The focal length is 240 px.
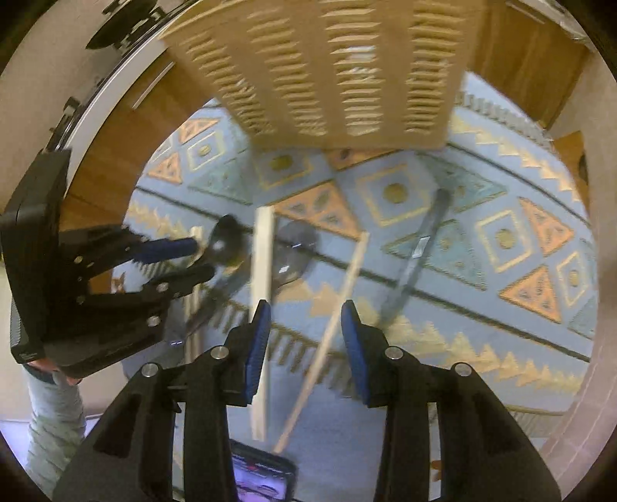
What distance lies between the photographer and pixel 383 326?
15.7 cm

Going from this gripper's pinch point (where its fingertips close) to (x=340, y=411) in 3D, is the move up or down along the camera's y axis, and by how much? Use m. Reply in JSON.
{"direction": "down", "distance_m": 0.086}

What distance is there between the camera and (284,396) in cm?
16.4

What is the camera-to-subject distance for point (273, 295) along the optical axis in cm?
18.2

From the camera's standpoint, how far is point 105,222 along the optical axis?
1.364 feet

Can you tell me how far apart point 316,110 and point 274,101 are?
3.1 centimetres

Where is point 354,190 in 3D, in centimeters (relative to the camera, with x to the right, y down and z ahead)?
(3.7, -4.9, 18.2)

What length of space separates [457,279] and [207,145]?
0.919ft

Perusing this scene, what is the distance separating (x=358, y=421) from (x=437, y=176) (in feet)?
0.67

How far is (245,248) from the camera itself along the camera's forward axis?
0.20 m

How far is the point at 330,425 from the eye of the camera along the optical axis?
0.491 ft

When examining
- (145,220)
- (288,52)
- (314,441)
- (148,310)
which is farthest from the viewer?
(145,220)

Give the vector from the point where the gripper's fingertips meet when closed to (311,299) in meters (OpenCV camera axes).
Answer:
(0.002, -0.001, 0.045)

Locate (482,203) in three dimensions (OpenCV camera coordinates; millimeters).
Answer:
(143, -39, 152)

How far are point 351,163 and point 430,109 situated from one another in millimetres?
81

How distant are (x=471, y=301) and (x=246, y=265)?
7.12 inches

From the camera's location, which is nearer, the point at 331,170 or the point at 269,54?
the point at 269,54

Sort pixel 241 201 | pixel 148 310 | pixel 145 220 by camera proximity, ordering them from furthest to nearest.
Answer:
pixel 145 220 > pixel 241 201 > pixel 148 310

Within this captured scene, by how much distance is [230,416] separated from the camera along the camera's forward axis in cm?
17.0

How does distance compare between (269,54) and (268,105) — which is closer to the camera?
(269,54)

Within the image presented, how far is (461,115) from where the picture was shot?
16.8cm

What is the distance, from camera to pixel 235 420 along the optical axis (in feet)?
0.55

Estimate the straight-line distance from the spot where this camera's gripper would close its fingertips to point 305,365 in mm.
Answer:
61

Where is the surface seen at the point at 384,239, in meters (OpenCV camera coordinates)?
(0.057, -0.009, 0.169)

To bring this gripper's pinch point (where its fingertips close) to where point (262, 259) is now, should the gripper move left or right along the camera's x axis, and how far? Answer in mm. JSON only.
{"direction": "left", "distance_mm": 37}

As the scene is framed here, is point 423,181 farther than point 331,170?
No

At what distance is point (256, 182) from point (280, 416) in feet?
0.67
